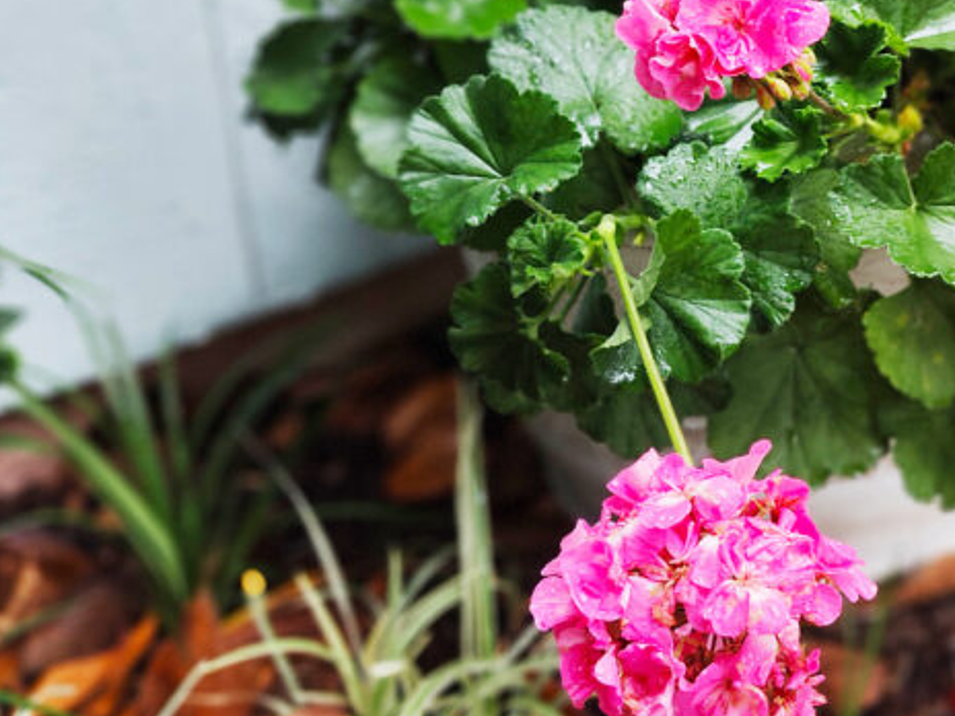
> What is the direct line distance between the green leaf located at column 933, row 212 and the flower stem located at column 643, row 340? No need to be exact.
The Euclidean distance from the green leaf located at column 933, row 212 to the flower stem located at column 643, row 340 measures 117 millimeters.
